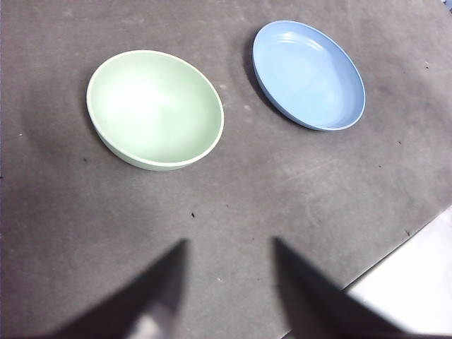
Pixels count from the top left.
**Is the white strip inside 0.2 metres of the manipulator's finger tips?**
Nope.

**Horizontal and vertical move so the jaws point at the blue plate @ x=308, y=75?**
0.123 metres to the right / 0.033 metres up.

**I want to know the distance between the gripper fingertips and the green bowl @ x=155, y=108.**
0.285 metres.

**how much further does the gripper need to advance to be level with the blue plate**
0.431 metres.

